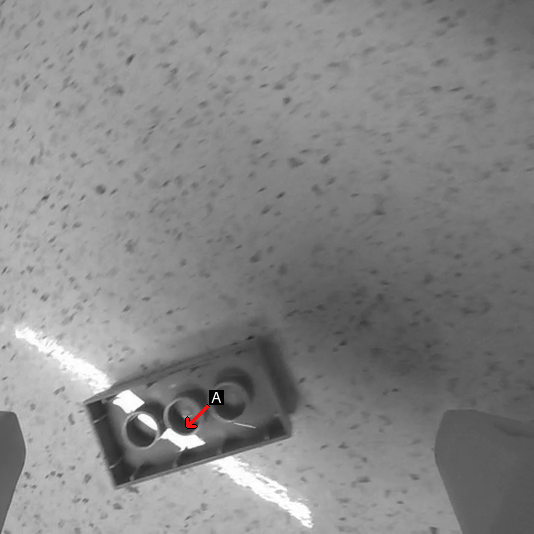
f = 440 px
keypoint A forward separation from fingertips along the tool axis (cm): 3.9
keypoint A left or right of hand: left
